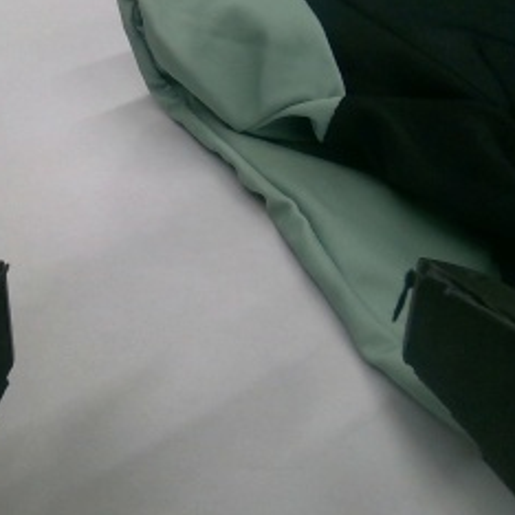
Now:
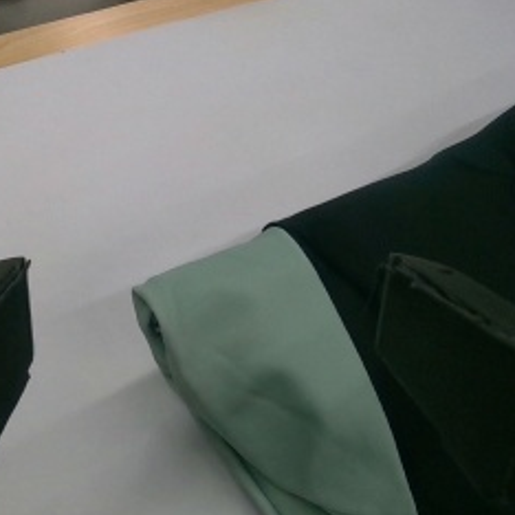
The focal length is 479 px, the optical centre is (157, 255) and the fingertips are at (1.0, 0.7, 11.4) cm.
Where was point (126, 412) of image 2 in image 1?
[113, 124]
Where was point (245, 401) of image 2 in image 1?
[207, 44]
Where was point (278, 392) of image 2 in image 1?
[233, 28]
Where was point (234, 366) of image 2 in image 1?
[197, 20]
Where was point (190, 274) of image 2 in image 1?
out of view
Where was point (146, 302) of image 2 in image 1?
out of view
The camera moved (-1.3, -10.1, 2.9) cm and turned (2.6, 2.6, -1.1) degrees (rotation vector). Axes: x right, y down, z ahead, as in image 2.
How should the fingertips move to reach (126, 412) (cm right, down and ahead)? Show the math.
Match in image 1: (113, 124)
Lens distortion: small
Without the rotation = (113, 124) rotated by (-2.6, -2.6, 1.1) degrees = (94, 145)
Shift in y = 145 - 412 = -267 px
Pixels from centre = 145 - 255 = -110 px
Depth = (focal length * move down - pixels from centre * move ahead) / shift = (479 * (-10.1) - (-110) * 2.9) / (-267) = (-4837.9 - (-319)) / (-267) = -4518.9 / (-267) = 16.9 cm
Right of the camera = (x - centre x) * depth / focal length = (126 - 157) * 16.9 / 479 = -1.1 cm
Down from the camera = (y - centre y) * depth / focal length = (412 - 255) * 16.9 / 479 = 5.5 cm
From the fingertips = (right, down, depth) - fingertips = (-1.1, 5.5, 16.9) - (1.0, 0.7, 11.4) = (-2.1, 4.8, 5.5) cm
Between the fingers? no
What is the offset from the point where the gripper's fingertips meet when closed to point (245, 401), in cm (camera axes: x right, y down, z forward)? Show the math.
Match in image 1: (207, 44)
Lens distortion: small
Without the rotation = (207, 44) rotated by (-2.6, -2.6, 1.1) degrees = (188, 71)
Shift in y = 71 - 401 = -330 px
Pixels from centre = 71 - 255 = -184 px
Depth = (focal length * move down - pixels from centre * move ahead) / shift = (479 * (-10.1) - (-184) * 2.9) / (-330) = (-4837.9 - (-533.6)) / (-330) = -4304.3 / (-330) = 13.0 cm
Right of the camera = (x - centre x) * depth / focal length = (245 - 157) * 13.0 / 479 = 2.4 cm
Down from the camera = (y - centre y) * depth / focal length = (401 - 255) * 13.0 / 479 = 4.0 cm
From the fingertips = (right, down, depth) - fingertips = (2.4, 4.0, 13.0) - (1.0, 0.7, 11.4) = (1.4, 3.3, 1.6) cm
Between the fingers? no
